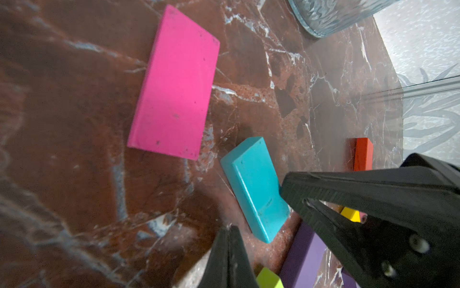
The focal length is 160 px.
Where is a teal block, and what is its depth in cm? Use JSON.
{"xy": [246, 164], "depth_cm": 9.6}
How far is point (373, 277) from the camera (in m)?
0.088
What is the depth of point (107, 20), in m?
0.069
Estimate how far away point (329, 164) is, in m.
0.196
